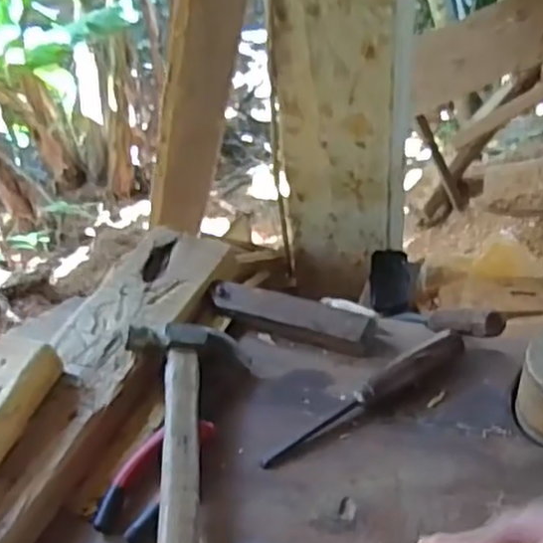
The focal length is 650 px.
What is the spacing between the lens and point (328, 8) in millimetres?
757

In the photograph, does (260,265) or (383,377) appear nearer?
(383,377)

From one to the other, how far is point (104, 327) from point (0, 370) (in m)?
0.115

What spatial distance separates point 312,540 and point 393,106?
1.714ft

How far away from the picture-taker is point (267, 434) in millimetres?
616

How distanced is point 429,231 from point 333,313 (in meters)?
1.842

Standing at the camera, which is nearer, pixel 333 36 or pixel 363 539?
pixel 363 539

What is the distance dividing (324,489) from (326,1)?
51.2 centimetres

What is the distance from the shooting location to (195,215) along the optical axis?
112.2 cm

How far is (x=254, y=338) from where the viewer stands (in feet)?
2.391

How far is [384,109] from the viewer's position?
80.7 centimetres

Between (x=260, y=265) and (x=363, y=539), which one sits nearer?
(x=363, y=539)

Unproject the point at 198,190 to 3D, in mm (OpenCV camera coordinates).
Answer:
(-110, -120, 1105)

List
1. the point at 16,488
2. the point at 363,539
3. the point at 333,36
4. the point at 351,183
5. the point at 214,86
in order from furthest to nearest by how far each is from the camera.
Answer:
the point at 214,86 → the point at 351,183 → the point at 333,36 → the point at 16,488 → the point at 363,539

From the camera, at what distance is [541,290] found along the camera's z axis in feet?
2.540

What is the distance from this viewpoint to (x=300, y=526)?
21.46 inches

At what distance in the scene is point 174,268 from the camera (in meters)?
0.779

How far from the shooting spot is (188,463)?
0.572 m

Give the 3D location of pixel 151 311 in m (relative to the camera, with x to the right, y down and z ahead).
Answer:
(-0.124, 0.047, 0.721)

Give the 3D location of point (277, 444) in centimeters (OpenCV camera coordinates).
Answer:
(0.6, 16.4, 60.6)

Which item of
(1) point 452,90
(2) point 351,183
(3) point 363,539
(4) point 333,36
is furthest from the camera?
(1) point 452,90

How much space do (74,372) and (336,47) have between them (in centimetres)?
45.2

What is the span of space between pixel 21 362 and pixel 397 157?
1.743 ft
